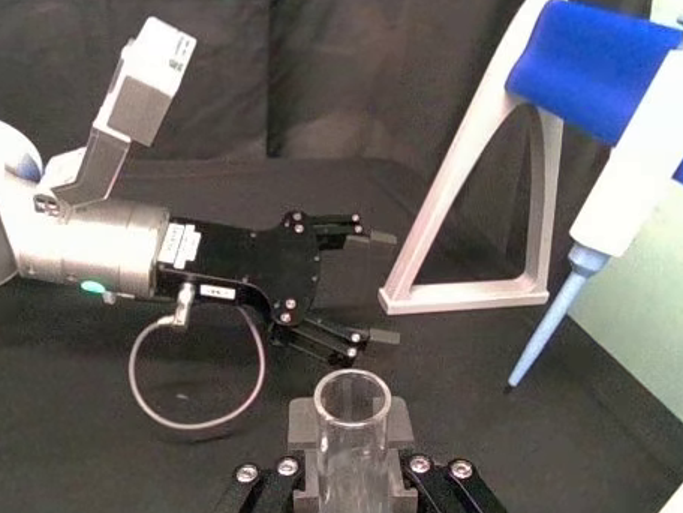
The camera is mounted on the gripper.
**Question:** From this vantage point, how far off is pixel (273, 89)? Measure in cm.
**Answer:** That's 75.5 cm.

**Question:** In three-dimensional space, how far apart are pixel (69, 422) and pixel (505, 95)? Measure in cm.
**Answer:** Roughly 38.4 cm in a straight line.

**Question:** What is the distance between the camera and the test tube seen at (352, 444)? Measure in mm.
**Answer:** Somewhere near 140 mm.

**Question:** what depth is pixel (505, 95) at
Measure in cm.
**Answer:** I'd estimate 44.7 cm.

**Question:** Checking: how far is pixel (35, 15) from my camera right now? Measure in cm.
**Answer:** Somewhere near 62.7 cm.

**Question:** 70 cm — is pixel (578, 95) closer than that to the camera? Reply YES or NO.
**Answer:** YES

